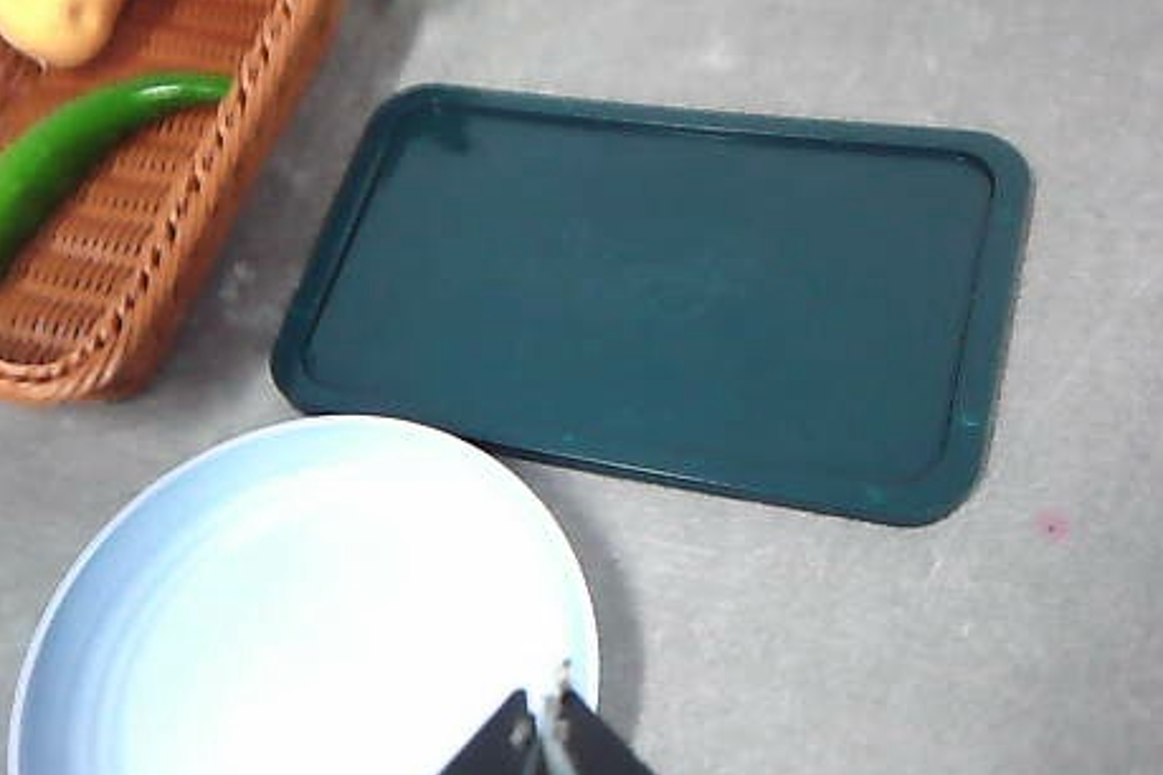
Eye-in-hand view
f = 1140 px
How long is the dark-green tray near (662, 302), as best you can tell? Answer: About 270 millimeters.
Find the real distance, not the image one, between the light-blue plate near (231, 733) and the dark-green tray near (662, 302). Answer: About 220 millimeters.
